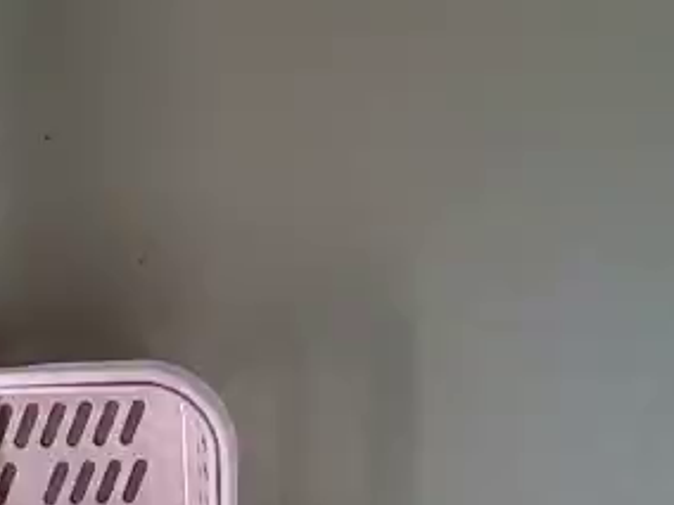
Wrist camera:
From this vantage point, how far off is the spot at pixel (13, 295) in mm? 593
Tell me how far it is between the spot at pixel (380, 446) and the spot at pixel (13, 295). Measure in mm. 269
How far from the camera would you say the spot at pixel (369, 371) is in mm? 625
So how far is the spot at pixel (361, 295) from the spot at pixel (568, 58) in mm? 198
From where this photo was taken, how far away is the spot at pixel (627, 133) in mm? 644
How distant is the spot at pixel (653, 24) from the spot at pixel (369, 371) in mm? 282
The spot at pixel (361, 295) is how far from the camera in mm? 623
